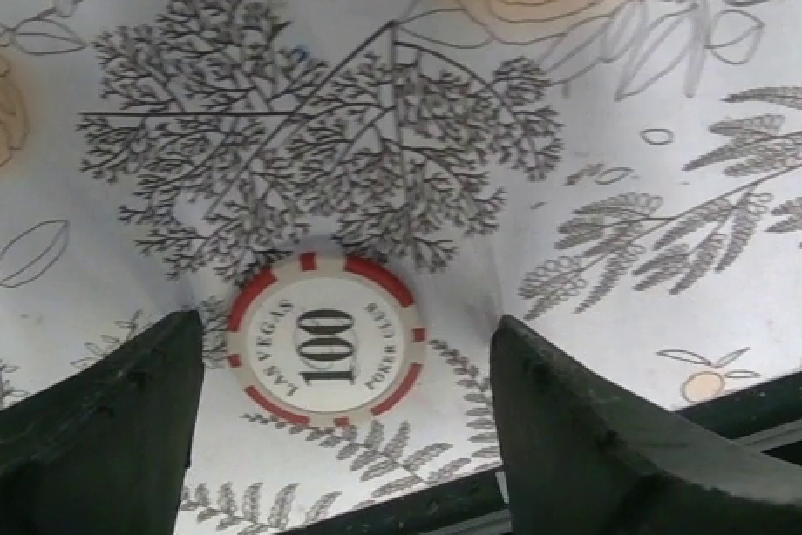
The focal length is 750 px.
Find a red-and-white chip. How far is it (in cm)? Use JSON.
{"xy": [325, 331], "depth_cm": 15.2}
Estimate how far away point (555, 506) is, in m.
0.102
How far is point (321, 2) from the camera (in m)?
0.126
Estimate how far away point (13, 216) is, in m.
0.142
